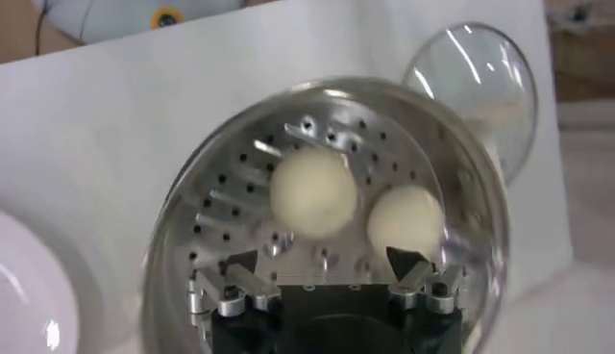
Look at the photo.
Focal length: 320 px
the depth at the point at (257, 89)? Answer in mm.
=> I'd estimate 419 millimetres.
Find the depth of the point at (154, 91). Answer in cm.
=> That's 37.9 centimetres.
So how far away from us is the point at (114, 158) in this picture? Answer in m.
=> 0.374 metres from the camera.
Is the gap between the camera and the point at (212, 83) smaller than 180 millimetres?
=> No.
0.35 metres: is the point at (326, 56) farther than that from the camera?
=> Yes.
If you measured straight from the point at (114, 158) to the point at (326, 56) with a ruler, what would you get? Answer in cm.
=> 30.1 centimetres
